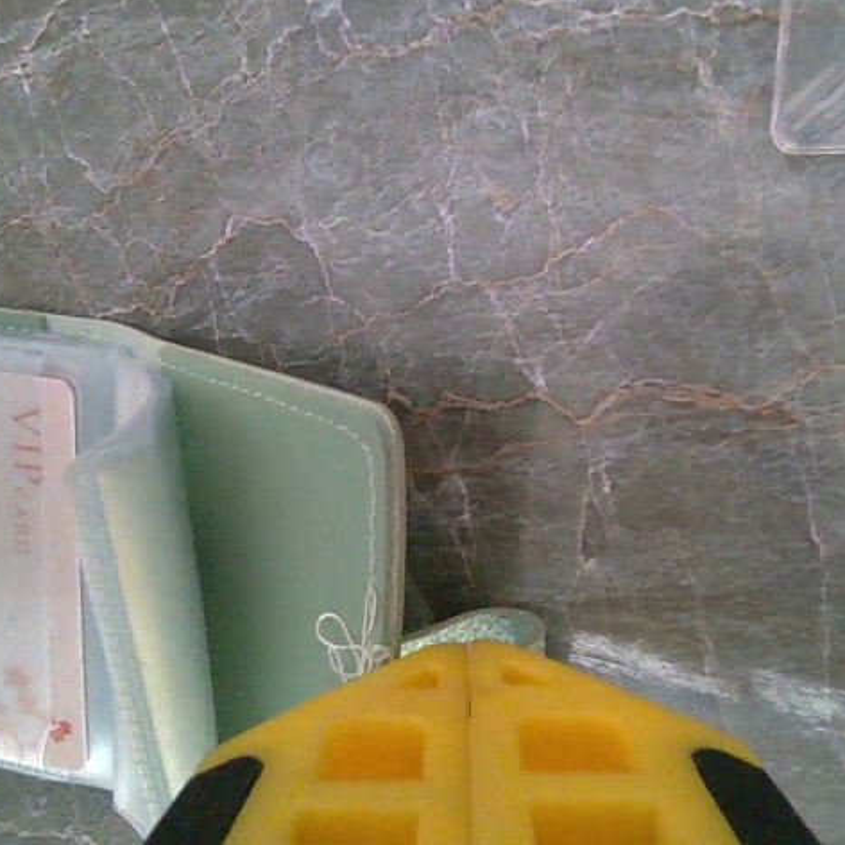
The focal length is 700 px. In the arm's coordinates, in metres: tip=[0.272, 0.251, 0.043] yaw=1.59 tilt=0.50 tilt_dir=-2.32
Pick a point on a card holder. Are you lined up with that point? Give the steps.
Card holder: at (274, 523)
Spot straight below the gripper: (529, 601)
Error right in the image ~ -0.044 m
Error up in the image ~ 0.012 m
Image right, in the arm's axes = (cos(yaw), sin(yaw)) = (cos(1.59), sin(1.59)) = (-0.019, 1.000)
Image up, in the arm's axes = (-sin(yaw), cos(yaw)) = (-1.000, -0.019)
Move = error right * image right + error up * image up = -0.044 * (-0.019, 1.000) + 0.012 * (-1.000, -0.019) = (-0.011, -0.044) m
Goal = tip + move = (0.272, 0.251) + (-0.011, -0.044) = (0.261, 0.207) m
Length of the move = sqrt((-0.011)**2 + (-0.044)**2) = 0.045 m
Lined up (within 0.02 m)? 0.045 >= 0.02, so no
